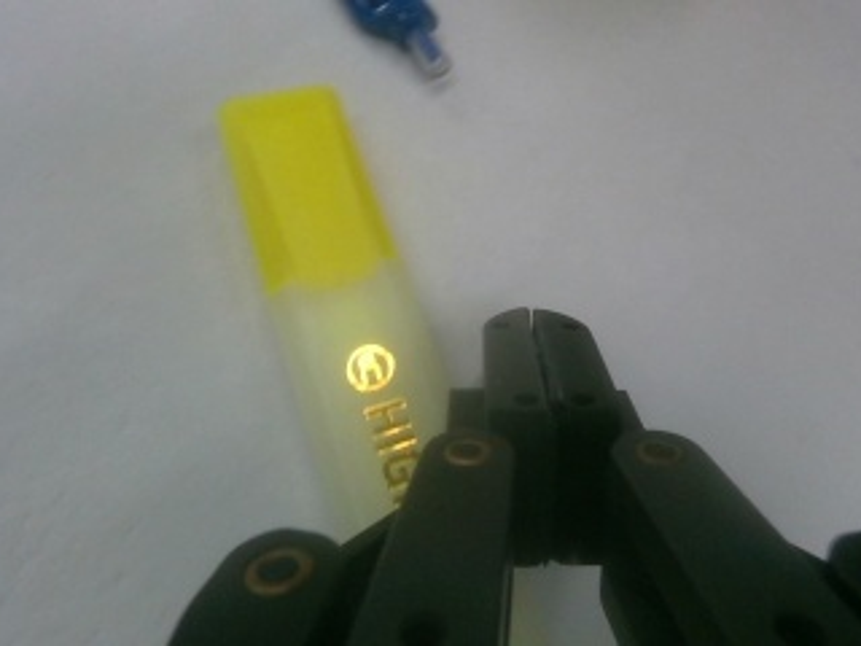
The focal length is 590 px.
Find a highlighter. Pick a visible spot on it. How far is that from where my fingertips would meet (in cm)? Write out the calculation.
Where the fingertips would meet: pixel (523, 362), depth: about 11.4 cm
Highlighter: pixel (353, 329), depth: about 11.1 cm
Forward = object depth - fingertip depth = 11.1 - 11.4 = -0.3 cm
Right of the fingertips: about -3.2 cm
Down from the fingertips: about -0.6 cm
Straight-line distance = sqrt(forward^2 + right^2 + down^2) = sqrt((-0.3)^2 + (-3.2)^2 + (-0.6)^2) = 3.3 cm
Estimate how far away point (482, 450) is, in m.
0.070
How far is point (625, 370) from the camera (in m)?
0.120
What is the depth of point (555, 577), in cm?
10.2
